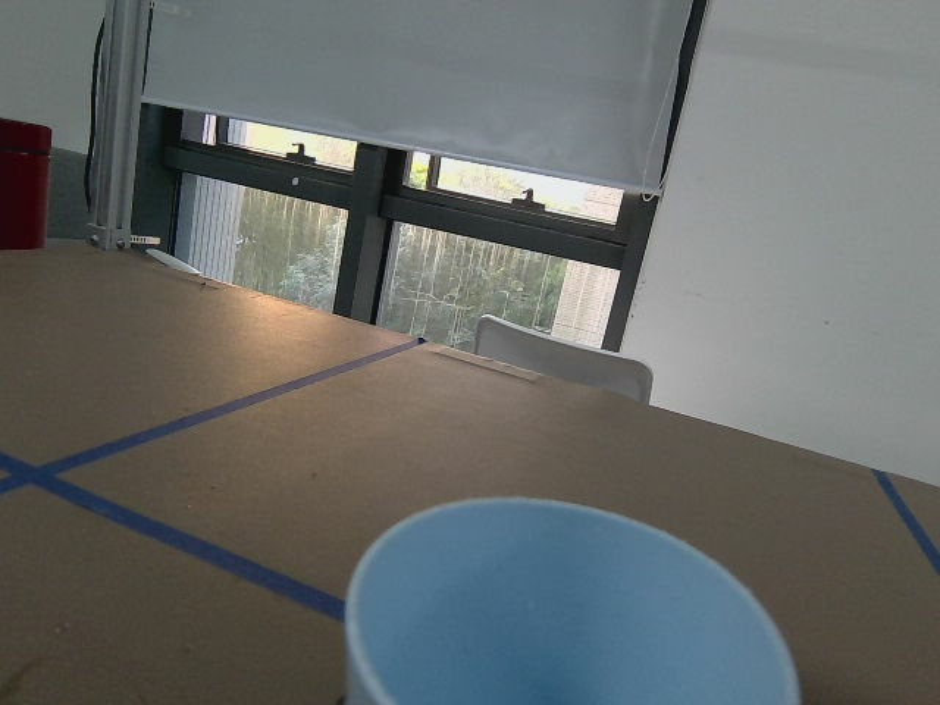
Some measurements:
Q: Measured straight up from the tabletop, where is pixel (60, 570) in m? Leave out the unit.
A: 0.000
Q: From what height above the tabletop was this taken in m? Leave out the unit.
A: 0.156
